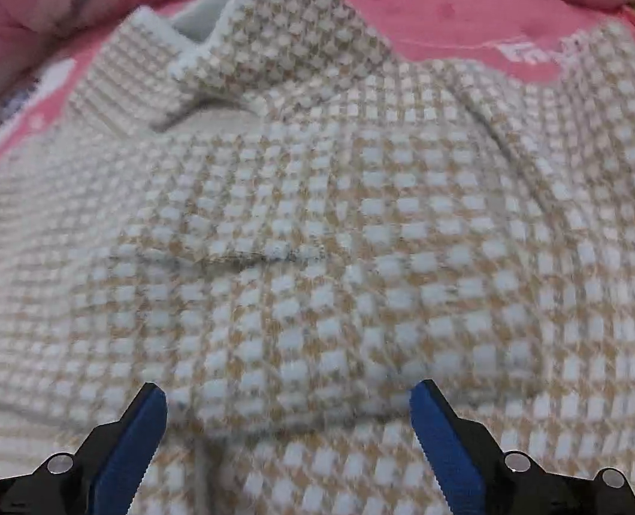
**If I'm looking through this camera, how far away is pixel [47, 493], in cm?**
4.8 centimeters

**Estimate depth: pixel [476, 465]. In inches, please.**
2.7 inches

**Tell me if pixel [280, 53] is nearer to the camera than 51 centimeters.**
yes

